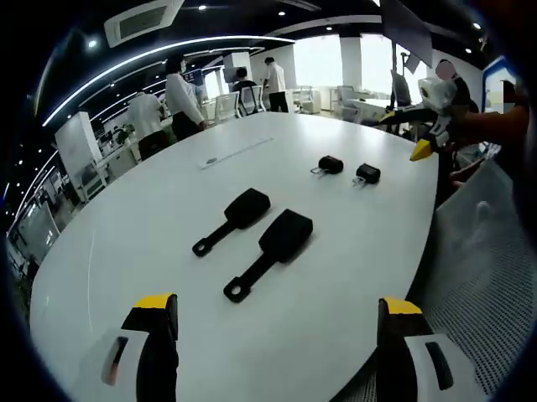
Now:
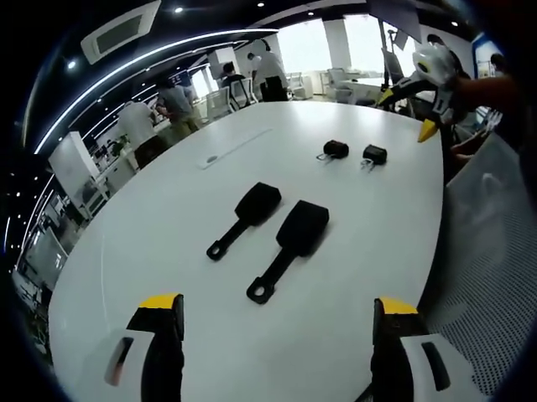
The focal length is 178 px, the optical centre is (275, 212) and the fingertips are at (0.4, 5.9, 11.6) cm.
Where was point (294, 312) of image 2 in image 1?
[268, 315]
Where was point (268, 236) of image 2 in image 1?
[252, 240]
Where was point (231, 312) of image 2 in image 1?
[207, 308]
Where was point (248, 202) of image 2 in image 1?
[238, 205]
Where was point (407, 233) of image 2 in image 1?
[390, 250]
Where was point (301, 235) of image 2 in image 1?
[283, 242]
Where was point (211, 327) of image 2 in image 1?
[187, 320]
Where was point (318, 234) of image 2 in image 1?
[300, 243]
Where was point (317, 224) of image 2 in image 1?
[300, 233]
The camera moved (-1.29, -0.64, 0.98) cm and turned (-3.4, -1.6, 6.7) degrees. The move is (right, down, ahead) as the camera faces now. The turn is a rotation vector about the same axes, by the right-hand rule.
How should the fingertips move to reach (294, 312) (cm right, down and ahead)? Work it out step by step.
Match in image 1: (268, 315)
Lens distortion: too large to triangulate
Depth ≈ 18.7 cm
Right of the camera ≈ 2.3 cm
Down from the camera ≈ 12.0 cm
From the fingertips = (right, down, depth) − fingertips = (2.3, 12.0, 18.7) − (0.4, 5.9, 11.6) = (1.9, 6.1, 7.1) cm
Between the fingers? no
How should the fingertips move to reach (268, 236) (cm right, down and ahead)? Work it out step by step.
Match in image 1: (252, 240)
Lens distortion: small
Without the rotation = (252, 240) rotated by (3.4, 1.6, -6.7) degrees = (260, 231)
Shift in x = 260 − 268 = -8 px, too small to triangulate
Depth ≈ 27.3 cm
Right of the camera = (x − centre x) × depth / focal length = (268 − 275) × 27.3 / 178 = -1.1 cm
Down from the camera = (y − centre y) × depth / focal length = (236 − 212) × 27.3 / 178 = 3.7 cm
From the fingertips = (right, down, depth) − fingertips = (-1.1, 3.7, 27.3) − (0.4, 5.9, 11.6) = (-1.5, -2.2, 15.7) cm
Between the fingers? no
